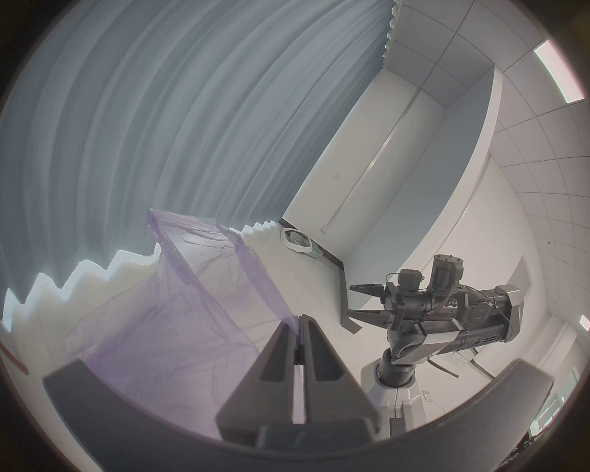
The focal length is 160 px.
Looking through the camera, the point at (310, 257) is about 187.7 cm away.
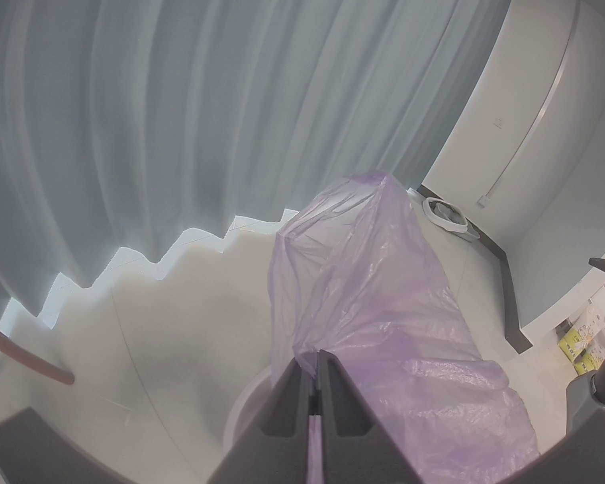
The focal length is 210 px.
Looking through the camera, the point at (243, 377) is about 39.2 cm away.
